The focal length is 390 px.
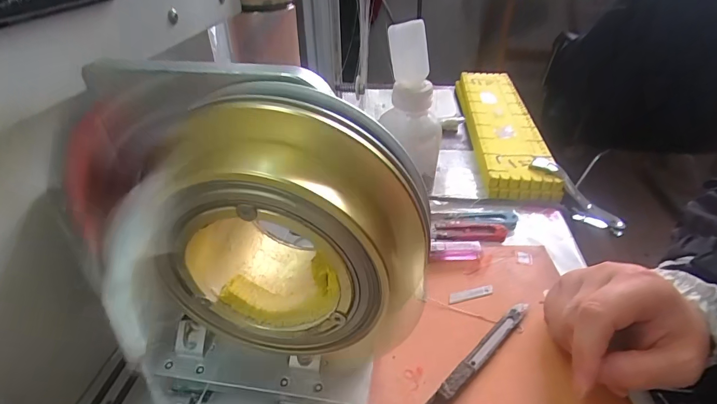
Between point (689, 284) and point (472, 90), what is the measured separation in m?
0.440

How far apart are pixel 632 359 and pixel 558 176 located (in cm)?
25.1

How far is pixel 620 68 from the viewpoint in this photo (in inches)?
42.37

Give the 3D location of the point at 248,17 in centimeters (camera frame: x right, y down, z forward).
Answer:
(-9.6, -16.1, 34.0)

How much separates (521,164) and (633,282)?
24.2cm

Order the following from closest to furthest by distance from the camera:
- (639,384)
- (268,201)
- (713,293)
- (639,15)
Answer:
(268,201)
(639,384)
(713,293)
(639,15)

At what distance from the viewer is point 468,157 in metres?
0.510

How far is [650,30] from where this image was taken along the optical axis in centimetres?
101.5

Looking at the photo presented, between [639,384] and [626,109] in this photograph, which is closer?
[639,384]

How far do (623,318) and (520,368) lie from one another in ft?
0.266

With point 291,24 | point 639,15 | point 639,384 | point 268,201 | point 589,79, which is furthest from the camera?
point 589,79

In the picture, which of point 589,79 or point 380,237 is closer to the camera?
point 380,237

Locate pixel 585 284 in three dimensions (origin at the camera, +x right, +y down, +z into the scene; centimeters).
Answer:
(15.2, 5.5, 25.9)

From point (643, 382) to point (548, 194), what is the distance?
0.246 metres

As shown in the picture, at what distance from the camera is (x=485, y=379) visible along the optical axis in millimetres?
264

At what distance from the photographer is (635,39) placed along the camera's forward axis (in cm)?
102.5

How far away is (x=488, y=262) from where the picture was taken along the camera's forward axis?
35.2 centimetres

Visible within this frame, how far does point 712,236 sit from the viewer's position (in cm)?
31.0

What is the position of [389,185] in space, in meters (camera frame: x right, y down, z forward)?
(0.011, -0.006, 0.137)

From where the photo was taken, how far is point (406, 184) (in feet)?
0.454

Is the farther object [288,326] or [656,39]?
[656,39]

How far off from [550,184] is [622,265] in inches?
7.57

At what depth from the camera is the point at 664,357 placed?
22.1 cm
